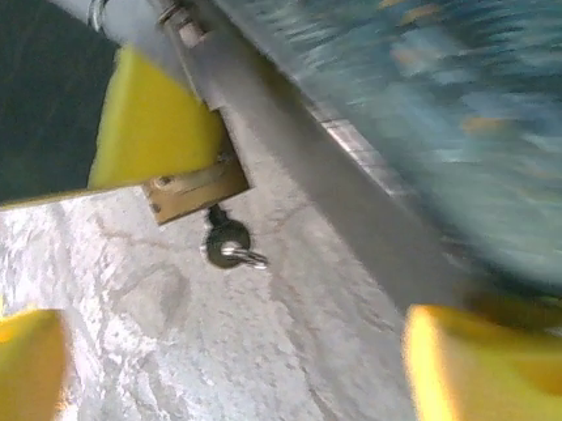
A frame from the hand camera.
(1) If arms enter from the left and right edges of the photo and the nearer arm always does the grasp, should the right arm take the padlock?
Solution: no
(2) Compared with panning left, does panning the camera right carry more or less chance of the padlock blocking the middle of the view?
Solution: less
